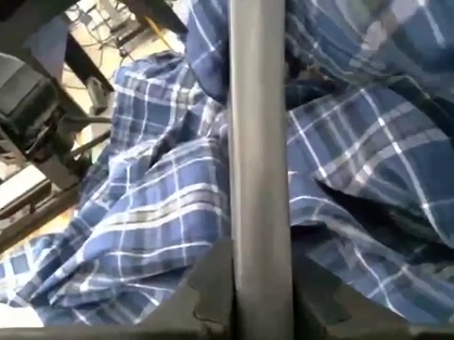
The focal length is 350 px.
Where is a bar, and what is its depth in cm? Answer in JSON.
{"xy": [259, 74], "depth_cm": 7.4}
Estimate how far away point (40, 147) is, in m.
0.40
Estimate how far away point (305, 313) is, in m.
0.07
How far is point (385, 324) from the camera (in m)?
0.06
